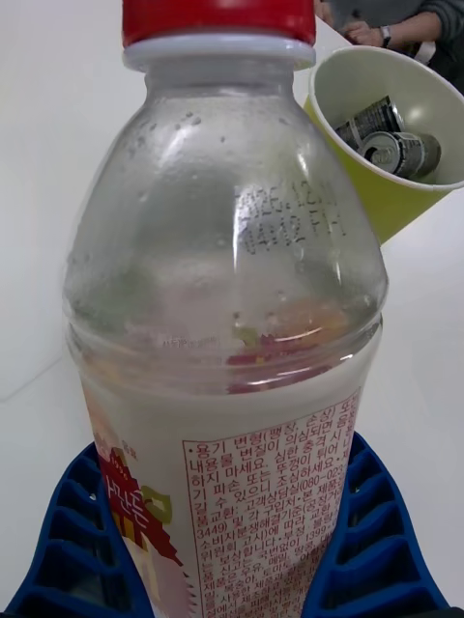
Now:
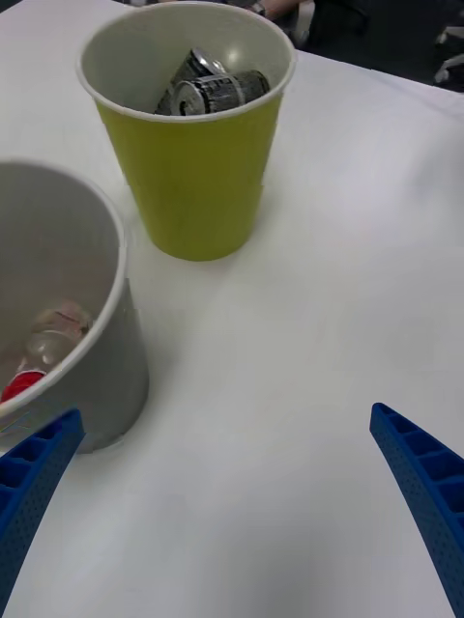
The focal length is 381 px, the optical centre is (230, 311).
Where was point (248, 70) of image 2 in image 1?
[427, 134]
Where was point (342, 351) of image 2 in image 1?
[407, 395]
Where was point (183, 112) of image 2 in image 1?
[370, 158]
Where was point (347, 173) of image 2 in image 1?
[443, 236]
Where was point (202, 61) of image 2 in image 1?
[395, 112]
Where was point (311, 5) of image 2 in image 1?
[433, 47]
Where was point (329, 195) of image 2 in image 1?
[424, 251]
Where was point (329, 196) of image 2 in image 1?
[424, 252]
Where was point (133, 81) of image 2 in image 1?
[325, 104]
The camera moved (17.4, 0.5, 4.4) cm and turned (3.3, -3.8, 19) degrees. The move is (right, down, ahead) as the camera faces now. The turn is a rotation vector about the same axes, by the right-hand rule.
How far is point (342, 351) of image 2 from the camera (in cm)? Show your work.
Match in image 1: (407, 395)
Lens distortion: small
Corrected for the turn = (407, 395) rotated by (-3.3, 3.8, -19) degrees = (463, 352)
Disparity in x = 463 - 342 = 121 px
Pixels from centre = 463 - 230 = 233 px
Depth = (focal length · move right - pixels from centre · move ahead) / disparity = (381 · 17.4 - 233 · 4.4) / 121 = (6629.4 - 1025.2) / 121 = 5604.2 / 121 = 46.3 cm
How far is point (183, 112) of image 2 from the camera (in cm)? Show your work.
Match in image 1: (370, 158)
Lens distortion: small
Corrected for the turn = (370, 158) rotated by (-3.3, 3.8, -19) degrees = (341, 139)
Disparity in x = 341 - 183 = 158 px
Pixels from centre = 341 - 230 = 111 px
Depth = (focal length · move right - pixels from centre · move ahead) / disparity = (381 · 17.4 - 111 · 4.4) / 158 = (6629.4 - 488.4) / 158 = 6141 / 158 = 38.9 cm
